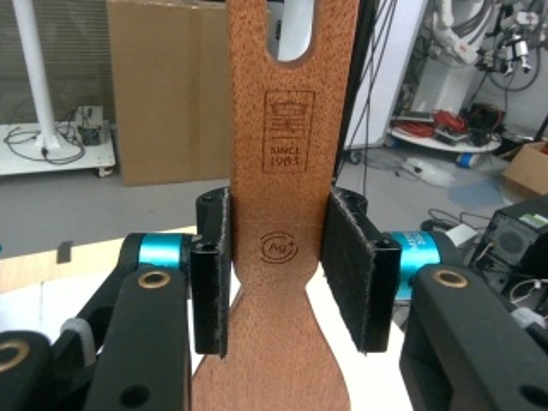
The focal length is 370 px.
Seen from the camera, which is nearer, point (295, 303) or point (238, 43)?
point (238, 43)

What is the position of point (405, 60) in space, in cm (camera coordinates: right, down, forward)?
(81.4, -90.8, 240.9)

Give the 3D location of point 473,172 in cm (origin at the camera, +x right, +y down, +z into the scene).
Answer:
(136.4, -23.0, 268.9)

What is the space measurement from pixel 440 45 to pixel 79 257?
259.6 cm

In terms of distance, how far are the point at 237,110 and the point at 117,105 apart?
183.7 centimetres

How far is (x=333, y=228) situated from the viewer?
9.5 centimetres

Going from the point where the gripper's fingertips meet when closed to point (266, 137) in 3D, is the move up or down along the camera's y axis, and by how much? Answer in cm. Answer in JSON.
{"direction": "up", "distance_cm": 2.2}

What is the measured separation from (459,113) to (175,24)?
2293 millimetres

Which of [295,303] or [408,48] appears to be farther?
[408,48]

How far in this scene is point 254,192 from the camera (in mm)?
92

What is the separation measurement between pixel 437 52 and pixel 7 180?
276.2 centimetres

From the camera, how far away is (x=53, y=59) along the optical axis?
209.9 centimetres

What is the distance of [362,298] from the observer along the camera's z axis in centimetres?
7.8

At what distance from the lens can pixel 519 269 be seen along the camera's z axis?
1.47 m

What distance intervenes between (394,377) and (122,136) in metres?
1.69

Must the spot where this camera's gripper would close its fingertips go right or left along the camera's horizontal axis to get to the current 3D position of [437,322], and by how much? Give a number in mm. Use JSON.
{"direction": "right", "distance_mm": 27}

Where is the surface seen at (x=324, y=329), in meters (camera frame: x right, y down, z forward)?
(0.068, 0.171, 0.521)

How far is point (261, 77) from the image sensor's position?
3.18 inches

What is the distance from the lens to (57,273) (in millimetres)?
548

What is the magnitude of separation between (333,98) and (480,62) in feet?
9.60

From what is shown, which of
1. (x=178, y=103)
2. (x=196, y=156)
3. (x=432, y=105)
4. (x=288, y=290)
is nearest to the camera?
(x=288, y=290)

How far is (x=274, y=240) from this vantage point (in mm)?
98

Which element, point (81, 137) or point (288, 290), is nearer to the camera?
point (288, 290)

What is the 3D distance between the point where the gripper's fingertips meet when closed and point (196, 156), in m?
1.94

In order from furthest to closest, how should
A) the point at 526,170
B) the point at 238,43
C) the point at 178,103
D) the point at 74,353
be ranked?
the point at 526,170 → the point at 178,103 → the point at 238,43 → the point at 74,353

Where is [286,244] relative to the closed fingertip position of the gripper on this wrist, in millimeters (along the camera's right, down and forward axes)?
(5, 4, -14)

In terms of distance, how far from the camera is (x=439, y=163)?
2.71 meters
